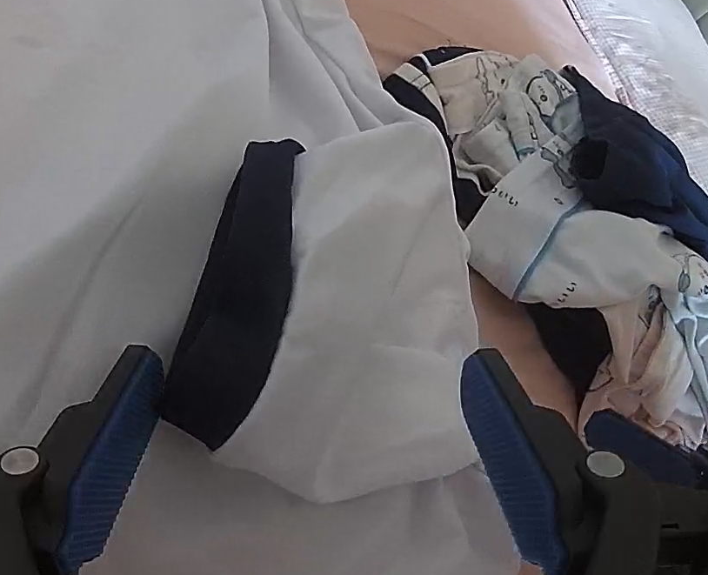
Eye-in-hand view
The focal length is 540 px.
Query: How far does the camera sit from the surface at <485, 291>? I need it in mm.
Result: Its depth is about 237 mm.
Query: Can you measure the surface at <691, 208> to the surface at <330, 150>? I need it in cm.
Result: Somewhere around 21.5 cm.
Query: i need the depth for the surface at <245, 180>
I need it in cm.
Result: Close to 12.8 cm.
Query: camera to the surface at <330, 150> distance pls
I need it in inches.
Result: Estimated at 5.5 in.
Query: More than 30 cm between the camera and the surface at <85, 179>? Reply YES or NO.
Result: NO
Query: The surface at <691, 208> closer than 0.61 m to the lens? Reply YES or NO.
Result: YES
